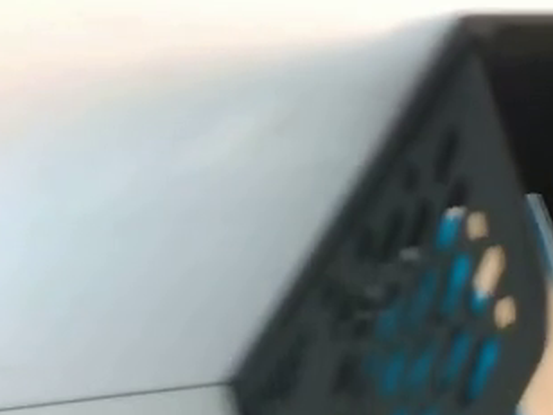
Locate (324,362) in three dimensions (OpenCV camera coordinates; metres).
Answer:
(0.020, 0.064, 0.444)

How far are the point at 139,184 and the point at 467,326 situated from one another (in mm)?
125

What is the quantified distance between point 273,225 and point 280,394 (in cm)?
9.2

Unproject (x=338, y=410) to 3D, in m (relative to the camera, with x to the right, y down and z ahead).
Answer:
(0.025, 0.082, 0.434)

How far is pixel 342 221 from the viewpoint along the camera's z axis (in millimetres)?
428

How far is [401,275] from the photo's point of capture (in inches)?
15.14

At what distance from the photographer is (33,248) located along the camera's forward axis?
405mm

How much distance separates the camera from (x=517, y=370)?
32.2 centimetres

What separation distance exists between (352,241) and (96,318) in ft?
0.41

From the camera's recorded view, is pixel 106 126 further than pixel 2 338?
No

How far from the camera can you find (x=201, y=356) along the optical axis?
0.53m

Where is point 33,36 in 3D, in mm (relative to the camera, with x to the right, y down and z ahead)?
(-69, -48, 309)

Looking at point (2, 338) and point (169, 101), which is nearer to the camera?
point (169, 101)

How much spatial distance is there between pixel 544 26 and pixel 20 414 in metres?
0.31

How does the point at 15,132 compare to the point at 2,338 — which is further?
the point at 2,338

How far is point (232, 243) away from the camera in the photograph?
0.44 metres

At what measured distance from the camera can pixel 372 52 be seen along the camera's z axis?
0.36 m

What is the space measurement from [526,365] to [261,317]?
0.663 ft

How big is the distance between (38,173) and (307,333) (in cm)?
14.8

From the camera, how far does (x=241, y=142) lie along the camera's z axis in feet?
1.25

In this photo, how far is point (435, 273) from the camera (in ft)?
1.19
